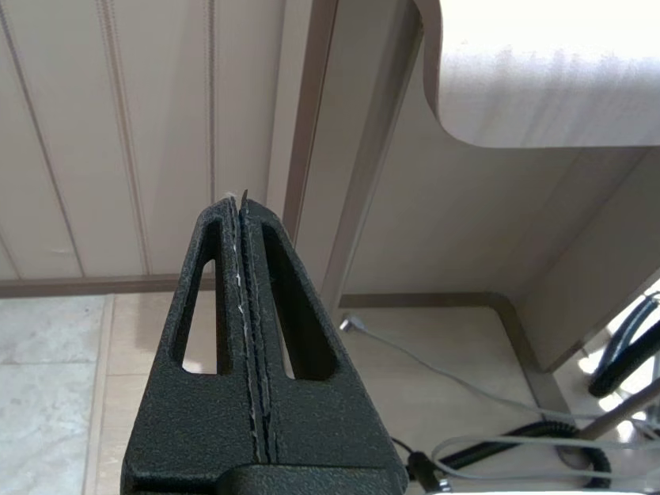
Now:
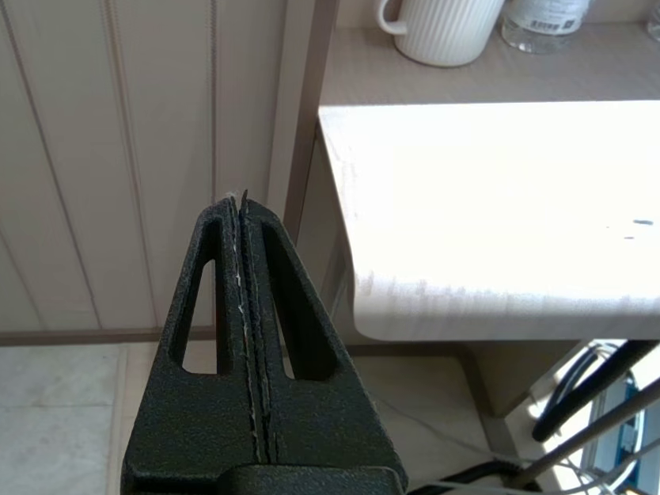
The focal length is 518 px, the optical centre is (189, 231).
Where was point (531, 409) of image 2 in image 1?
[582, 363]
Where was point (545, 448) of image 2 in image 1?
[603, 405]
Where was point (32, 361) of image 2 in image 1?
[5, 314]
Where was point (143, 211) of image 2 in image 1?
[126, 112]
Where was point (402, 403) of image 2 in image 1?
[432, 358]
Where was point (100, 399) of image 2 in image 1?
[81, 355]
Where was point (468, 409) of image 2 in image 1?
[509, 364]
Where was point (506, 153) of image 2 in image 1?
out of view
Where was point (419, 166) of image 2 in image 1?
out of view
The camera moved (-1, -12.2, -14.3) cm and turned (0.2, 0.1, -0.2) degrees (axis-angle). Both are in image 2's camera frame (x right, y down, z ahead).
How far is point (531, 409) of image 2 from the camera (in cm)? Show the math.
Match in image 1: (582, 363)
Lens distortion: small
Without the rotation = (582, 363) rotated by (-0.2, -0.1, 0.2) degrees = (580, 366)
Shift in x = 580 - 531 = 49 px
Pixels from centre = 580 - 189 = 391 px
Depth = (focal length · move right - pixels from centre · move ahead) / shift = (518 · (-1) - 391 · (-14.3)) / 49 = (-518 - (-5591.3)) / 49 = 5073.3 / 49 = 103.5 cm
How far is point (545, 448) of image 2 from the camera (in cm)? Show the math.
Match in image 1: (603, 405)
Lens distortion: too large to triangulate
Depth by eye ≈ 96.9 cm
